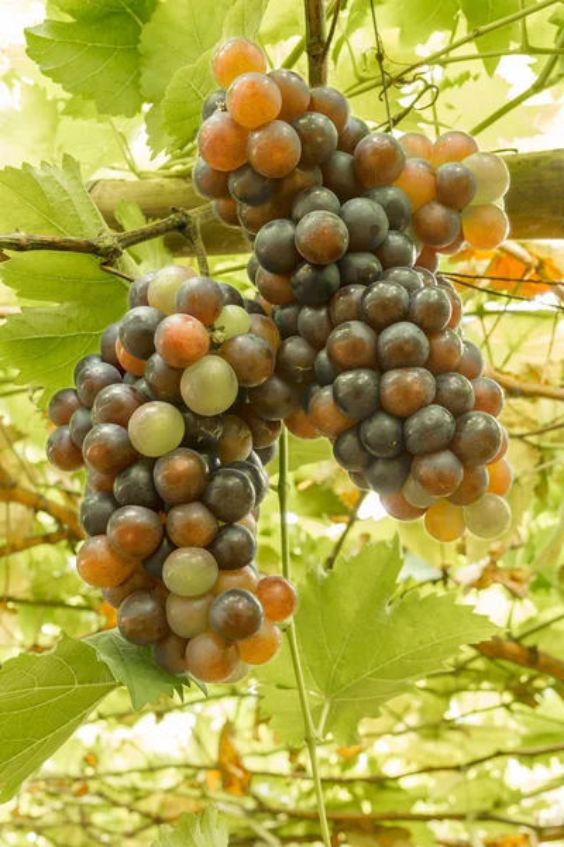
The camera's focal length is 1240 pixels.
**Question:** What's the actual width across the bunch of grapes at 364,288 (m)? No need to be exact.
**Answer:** 0.10 m

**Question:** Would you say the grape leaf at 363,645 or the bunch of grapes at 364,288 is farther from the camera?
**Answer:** the grape leaf

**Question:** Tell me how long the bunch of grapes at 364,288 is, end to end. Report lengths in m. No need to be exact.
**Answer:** Roughly 0.21 m.

